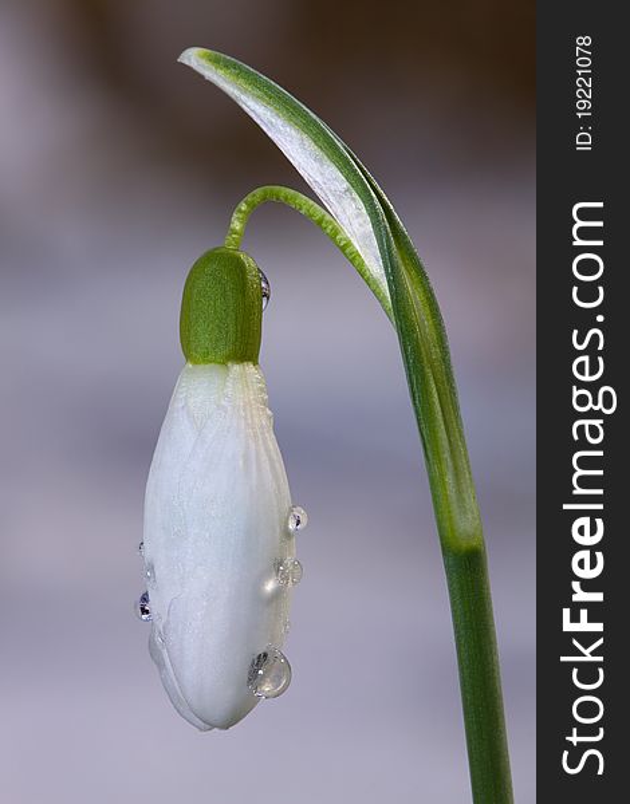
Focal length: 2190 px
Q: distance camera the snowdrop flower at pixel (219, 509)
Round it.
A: 0.11 m.
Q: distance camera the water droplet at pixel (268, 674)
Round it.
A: 0.12 m.
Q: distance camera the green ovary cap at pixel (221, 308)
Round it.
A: 0.11 m.
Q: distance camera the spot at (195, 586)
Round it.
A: 0.11 m.
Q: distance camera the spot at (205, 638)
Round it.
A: 0.11 m.
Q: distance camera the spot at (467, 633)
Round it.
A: 0.11 m.
